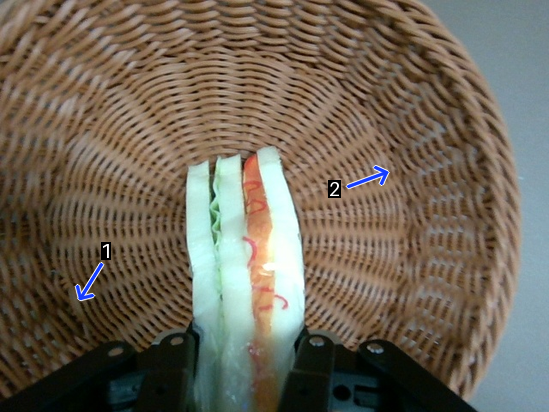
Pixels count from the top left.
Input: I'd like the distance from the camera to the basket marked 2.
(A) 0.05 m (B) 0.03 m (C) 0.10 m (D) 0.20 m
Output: (D)
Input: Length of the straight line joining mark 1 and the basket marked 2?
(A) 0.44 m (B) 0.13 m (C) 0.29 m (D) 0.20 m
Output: (D)
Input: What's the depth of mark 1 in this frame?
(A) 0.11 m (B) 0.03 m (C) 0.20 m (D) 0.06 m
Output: (C)
